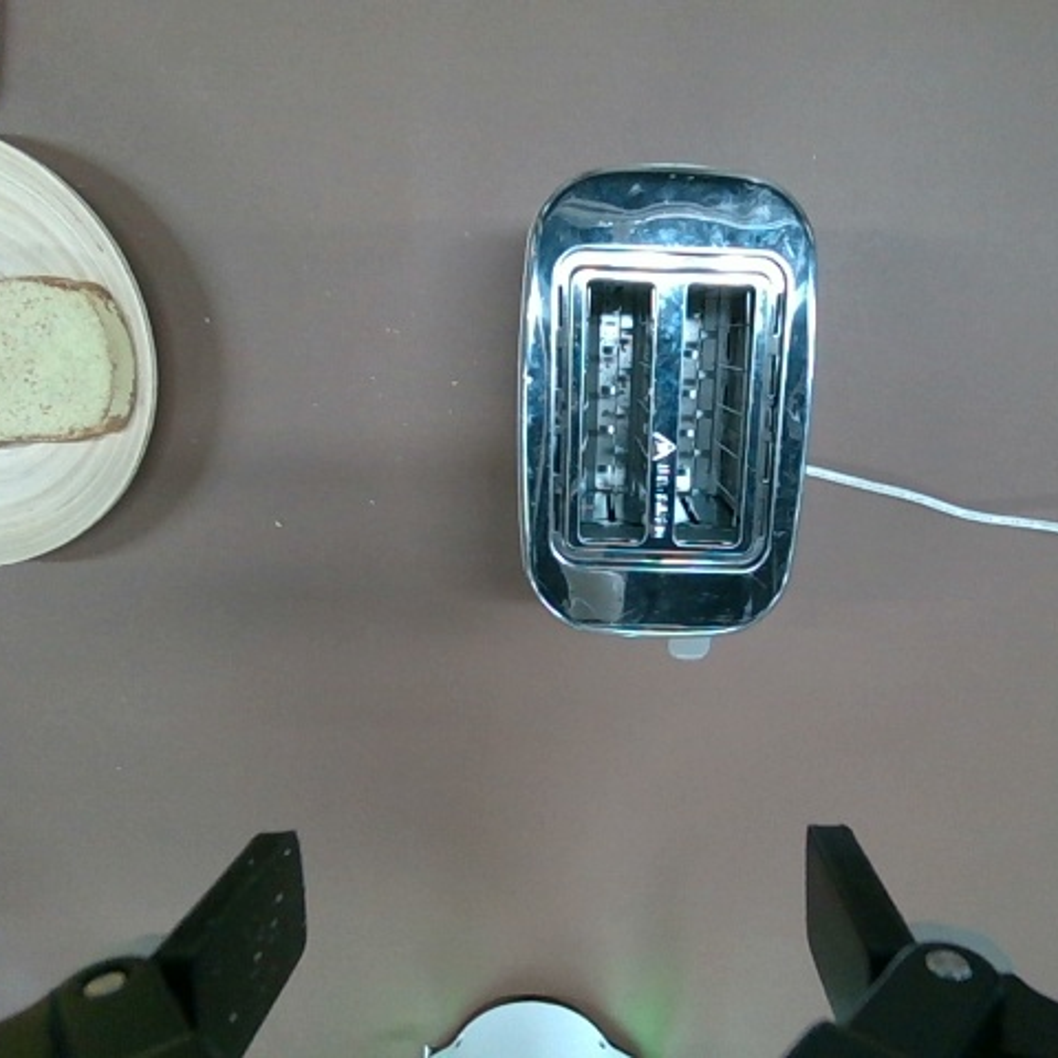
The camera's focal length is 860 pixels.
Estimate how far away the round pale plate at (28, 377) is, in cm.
59.4
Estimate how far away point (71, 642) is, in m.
0.67
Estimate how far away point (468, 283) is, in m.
0.61
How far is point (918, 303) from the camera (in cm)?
61.2
